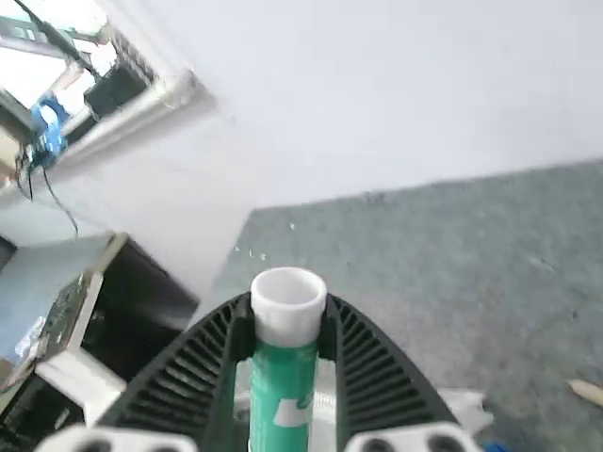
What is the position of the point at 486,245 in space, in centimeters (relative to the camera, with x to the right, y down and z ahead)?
(18.6, 2.0, 44.9)

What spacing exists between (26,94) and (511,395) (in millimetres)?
1185

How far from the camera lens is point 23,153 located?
42.71 inches

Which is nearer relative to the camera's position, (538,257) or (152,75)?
(538,257)

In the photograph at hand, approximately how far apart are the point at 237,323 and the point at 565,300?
34.7 centimetres

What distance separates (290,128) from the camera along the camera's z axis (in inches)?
22.21

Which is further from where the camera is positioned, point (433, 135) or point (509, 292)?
point (433, 135)

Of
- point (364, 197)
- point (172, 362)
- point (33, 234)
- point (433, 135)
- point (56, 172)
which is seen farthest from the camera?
point (33, 234)

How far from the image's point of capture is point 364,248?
55.9 centimetres

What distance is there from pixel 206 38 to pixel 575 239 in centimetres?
44.9

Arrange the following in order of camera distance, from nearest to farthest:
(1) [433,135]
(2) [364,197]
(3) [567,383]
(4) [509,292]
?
(3) [567,383], (4) [509,292], (1) [433,135], (2) [364,197]

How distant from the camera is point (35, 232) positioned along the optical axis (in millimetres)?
1396

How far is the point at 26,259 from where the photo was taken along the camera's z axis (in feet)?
5.21

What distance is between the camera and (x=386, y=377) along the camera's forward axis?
94mm

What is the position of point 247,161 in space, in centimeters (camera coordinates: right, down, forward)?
(-9.8, -10.1, 65.7)

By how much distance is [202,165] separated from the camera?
0.71 metres

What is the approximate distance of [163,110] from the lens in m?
0.63

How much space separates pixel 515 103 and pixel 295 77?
9.42 inches

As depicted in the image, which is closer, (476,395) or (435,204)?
(476,395)

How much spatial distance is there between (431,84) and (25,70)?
0.94 metres

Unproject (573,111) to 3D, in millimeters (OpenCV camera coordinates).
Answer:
(248, -109, 402)

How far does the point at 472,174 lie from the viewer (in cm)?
50.5

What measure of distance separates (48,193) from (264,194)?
0.69 metres
